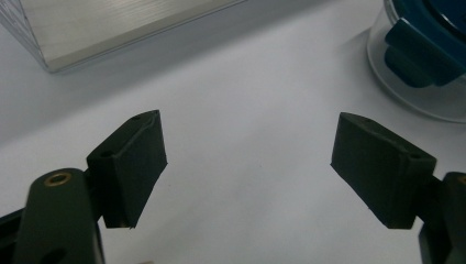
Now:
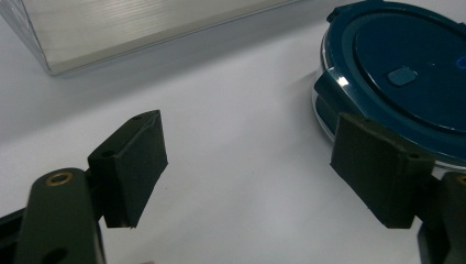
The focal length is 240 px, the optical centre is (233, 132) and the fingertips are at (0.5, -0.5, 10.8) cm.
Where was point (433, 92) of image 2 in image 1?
out of view
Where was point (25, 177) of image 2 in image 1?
[27, 177]
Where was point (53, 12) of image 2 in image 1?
[48, 6]
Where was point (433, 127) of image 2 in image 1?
out of view
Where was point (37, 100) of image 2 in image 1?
[37, 98]
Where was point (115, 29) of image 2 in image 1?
[112, 20]
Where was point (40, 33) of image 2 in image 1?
[36, 29]
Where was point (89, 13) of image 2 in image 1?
[85, 5]
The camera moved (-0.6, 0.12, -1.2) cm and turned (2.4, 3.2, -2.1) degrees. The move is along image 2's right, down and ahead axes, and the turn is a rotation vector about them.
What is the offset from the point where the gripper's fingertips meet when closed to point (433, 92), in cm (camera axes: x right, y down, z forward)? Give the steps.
Same point in image 1: out of view, so can't triangulate
Estimated depth ≈ 15.4 cm
Right of the camera ≈ 13.0 cm
Down from the camera ≈ -2.6 cm
Offset = (right, down, depth) - fingertips = (13.0, -2.6, 15.4) - (0.5, -0.5, 10.8) = (12.5, -2.1, 4.6) cm
Between the fingers? no
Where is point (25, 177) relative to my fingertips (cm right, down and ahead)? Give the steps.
Same point in image 1: (27, 177)
Lens distortion: small
Corrected for the turn = (27, 177) rotated by (-2.4, -3.2, 2.1) degrees = (-1, 182)
Shift in x = -1 - 25 = -26 px
Pixels from centre = -1 - 233 = -234 px
Depth = (focal length · move right - pixels from centre · move ahead) / shift = (240 · (-0.6) - (-234) · (-1.2)) / (-26) = (-144 - 280.8) / (-26) = -424.8 / (-26) = 16.3 cm
Right of the camera ≈ -14.3 cm
Down from the camera ≈ 3.1 cm
Offset = (right, down, depth) - fingertips = (-14.3, 3.1, 16.3) - (0.5, -0.5, 10.8) = (-14.8, 3.6, 5.5) cm
Between the fingers? no
